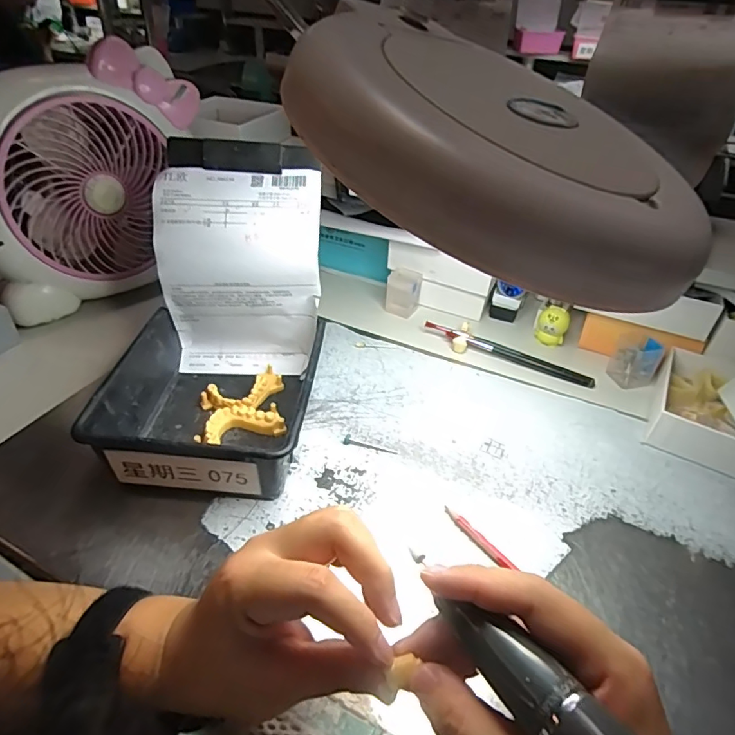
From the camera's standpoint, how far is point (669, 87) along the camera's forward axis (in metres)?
0.50

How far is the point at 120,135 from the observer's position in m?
0.54

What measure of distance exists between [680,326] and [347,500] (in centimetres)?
39.0

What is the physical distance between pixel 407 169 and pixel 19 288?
1.687 feet

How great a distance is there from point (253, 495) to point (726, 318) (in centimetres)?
49.1

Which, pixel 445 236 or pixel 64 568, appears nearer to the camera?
pixel 445 236

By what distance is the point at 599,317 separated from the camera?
0.56 meters

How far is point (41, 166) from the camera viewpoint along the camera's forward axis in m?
0.51

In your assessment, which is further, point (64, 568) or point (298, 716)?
point (64, 568)

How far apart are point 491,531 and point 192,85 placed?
576mm

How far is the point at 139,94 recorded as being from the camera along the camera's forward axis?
0.54 m

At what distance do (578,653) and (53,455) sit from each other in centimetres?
39.8

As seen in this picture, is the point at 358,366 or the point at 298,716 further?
the point at 358,366

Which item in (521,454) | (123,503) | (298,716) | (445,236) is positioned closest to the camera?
(445,236)

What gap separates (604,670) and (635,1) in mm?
617

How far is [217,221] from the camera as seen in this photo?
1.450 feet

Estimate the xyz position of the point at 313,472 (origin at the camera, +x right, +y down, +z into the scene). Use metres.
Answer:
(-0.045, 0.089, 0.417)

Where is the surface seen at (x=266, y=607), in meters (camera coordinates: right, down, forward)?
(-0.044, 0.105, 0.217)

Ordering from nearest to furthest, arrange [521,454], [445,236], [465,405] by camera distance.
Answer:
[445,236] → [521,454] → [465,405]

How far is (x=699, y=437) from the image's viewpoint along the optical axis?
0.44 metres

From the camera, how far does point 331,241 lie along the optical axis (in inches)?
27.18

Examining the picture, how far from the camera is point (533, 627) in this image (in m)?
0.19

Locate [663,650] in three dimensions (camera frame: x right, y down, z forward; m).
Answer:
(0.187, 0.179, 0.313)
